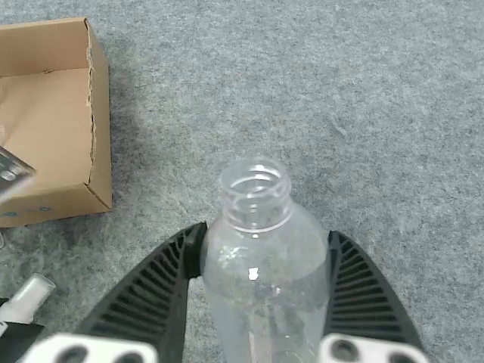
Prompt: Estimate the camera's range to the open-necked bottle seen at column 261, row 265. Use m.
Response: Depth: 0.111 m.

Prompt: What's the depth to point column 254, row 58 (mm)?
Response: Its depth is about 356 mm.

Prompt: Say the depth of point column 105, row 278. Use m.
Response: 0.251 m or so.

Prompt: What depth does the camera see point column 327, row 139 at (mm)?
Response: Point column 327, row 139 sits about 314 mm away.

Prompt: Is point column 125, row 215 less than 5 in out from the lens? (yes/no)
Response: No

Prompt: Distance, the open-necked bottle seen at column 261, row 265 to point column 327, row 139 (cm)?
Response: That's roughly 22.4 cm.

